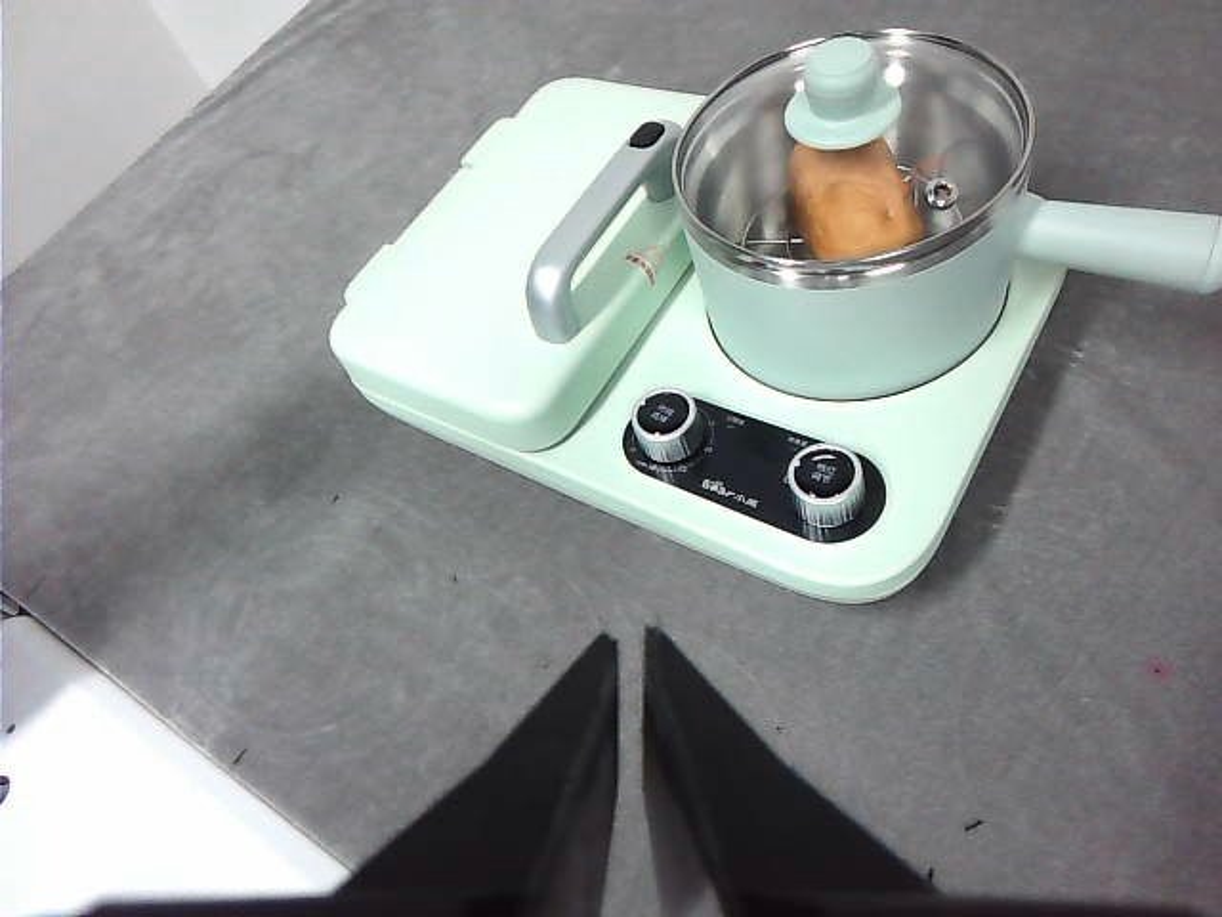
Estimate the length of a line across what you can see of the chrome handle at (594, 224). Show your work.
Physical span ≈ 13.1 cm
Edge pixels: (535, 328), (655, 120)
Span in the image = √((655 − 535)² + (328 − 120)²) = 240 px
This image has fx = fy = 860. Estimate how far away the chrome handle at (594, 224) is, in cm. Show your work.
Distance = focal length × physical span / span in the image = 860 × 13.1 / 240 = 46.9 cm
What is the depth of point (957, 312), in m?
0.382
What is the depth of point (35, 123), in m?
1.322
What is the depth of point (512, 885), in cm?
6.7
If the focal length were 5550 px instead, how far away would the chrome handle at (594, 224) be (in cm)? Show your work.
Distance = focal length × physical span / span in the image = 5550 × 13.1 / 240 = 302.9 cm
